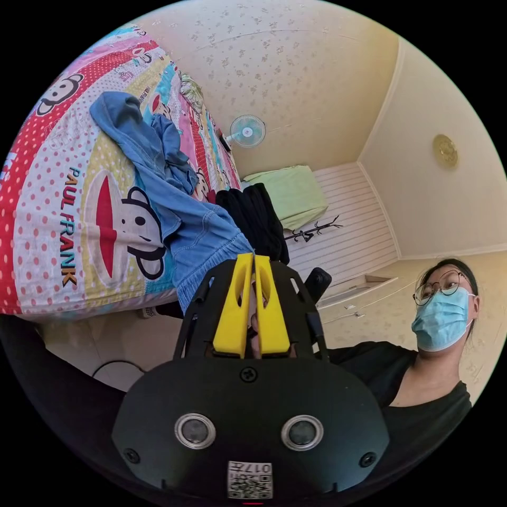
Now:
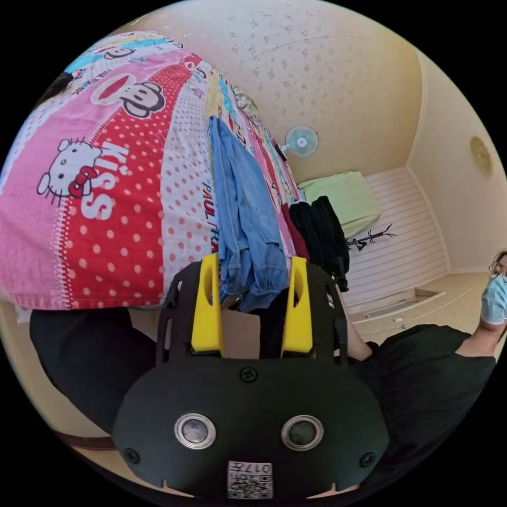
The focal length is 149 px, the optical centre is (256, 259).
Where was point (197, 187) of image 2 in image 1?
[61, 173]
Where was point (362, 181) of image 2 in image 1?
[310, 175]
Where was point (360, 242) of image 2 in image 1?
[307, 233]
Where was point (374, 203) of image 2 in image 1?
[321, 196]
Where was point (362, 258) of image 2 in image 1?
[309, 249]
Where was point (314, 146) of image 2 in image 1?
[260, 136]
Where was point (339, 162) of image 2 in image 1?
[287, 155]
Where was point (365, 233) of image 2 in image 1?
[311, 225]
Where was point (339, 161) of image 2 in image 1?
[287, 154]
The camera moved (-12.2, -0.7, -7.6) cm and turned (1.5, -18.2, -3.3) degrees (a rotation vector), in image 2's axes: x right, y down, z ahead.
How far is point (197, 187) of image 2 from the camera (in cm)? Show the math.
Match in image 1: (61, 173)
Lens distortion: too large to triangulate
Depth ≈ 21.4 cm
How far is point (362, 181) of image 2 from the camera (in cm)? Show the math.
Match in image 1: (310, 175)
Lens distortion: too large to triangulate
Depth ≈ 181.8 cm
